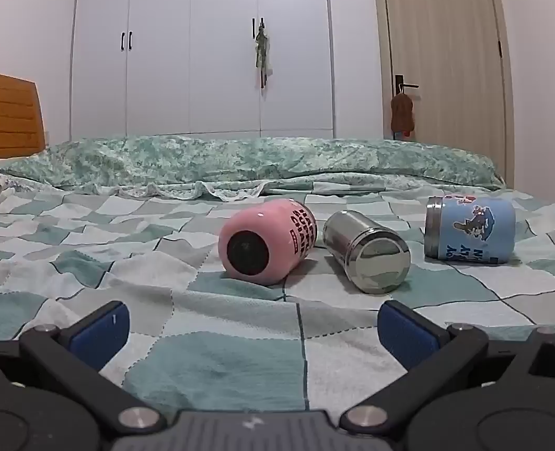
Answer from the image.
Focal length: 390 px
> Tell me the distance from the camera to the spot at (338, 357).
0.23 m.
> how far is it the spot at (46, 142) to the spot at (338, 357)
2.33 m.
> What is the distance between the camera and the spot at (461, 174)?
1.09 m.
> How far is the spot at (417, 100) from the spot at (461, 174)?
1.27 m.
> From the camera, how far is the spot at (329, 97)?
2.19 m.
> What is the distance between the camera and the spot at (46, 142)?
1.99 m.
> Say whether the spot at (188, 50) is located less than 4.3 m from the camera that shot this.
Yes.
> Are the camera and the spot at (345, 394) less than 0.1 m apart?
No.
